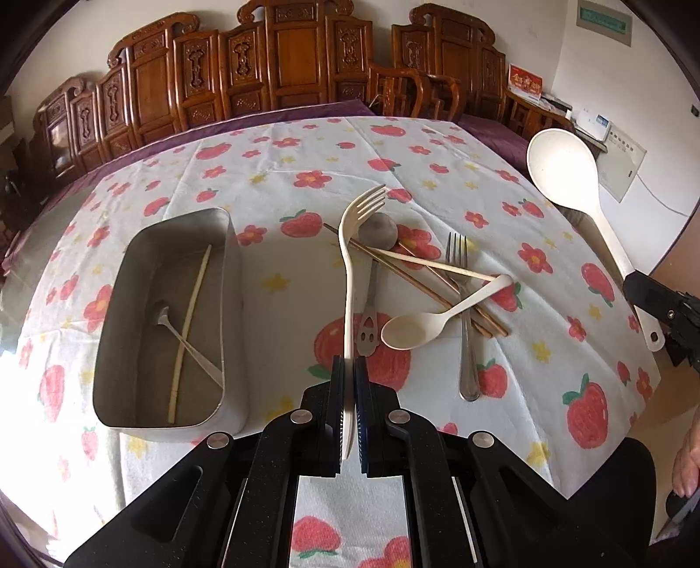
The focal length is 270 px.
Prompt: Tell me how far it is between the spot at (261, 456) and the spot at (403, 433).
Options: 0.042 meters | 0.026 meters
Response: 0.042 meters

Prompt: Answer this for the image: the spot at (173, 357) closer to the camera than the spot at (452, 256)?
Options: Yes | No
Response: Yes

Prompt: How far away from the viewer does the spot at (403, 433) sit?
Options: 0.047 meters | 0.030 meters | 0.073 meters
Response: 0.073 meters

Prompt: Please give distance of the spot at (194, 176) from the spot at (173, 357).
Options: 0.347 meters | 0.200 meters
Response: 0.347 meters

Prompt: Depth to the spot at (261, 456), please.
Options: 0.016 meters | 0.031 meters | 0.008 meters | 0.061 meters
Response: 0.061 meters

